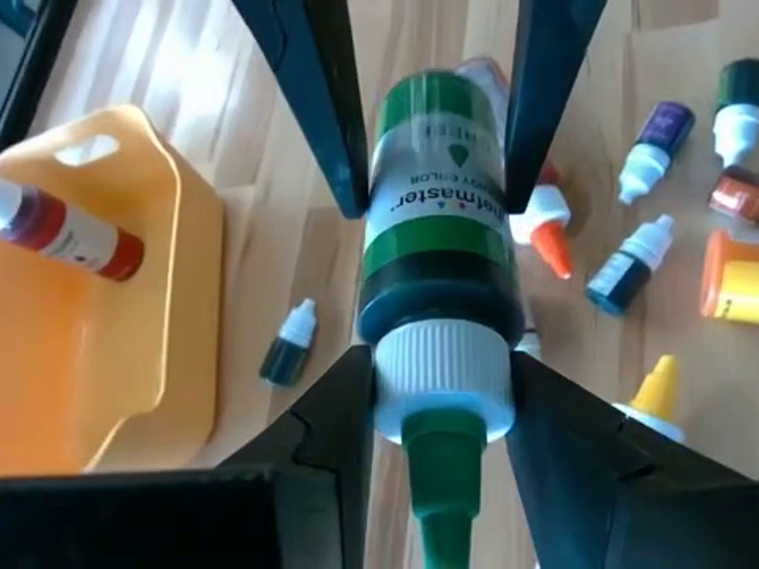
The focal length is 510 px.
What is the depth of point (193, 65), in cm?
40.4
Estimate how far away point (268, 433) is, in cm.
6.9
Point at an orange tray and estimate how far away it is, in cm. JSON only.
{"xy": [71, 376], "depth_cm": 34.2}
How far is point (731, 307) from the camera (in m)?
0.191
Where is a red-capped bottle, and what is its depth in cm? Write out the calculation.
Position in the image: (35, 222)
Opposite edges: (19, 245), (39, 190)
Span in pixels = √((39 - 19)² + (245 - 190)²) = 59 px
True span ≈ 3.4 cm
Distance = focal length × true span / span in pixels = 510 × 3.4 / 59 = 29.4 cm
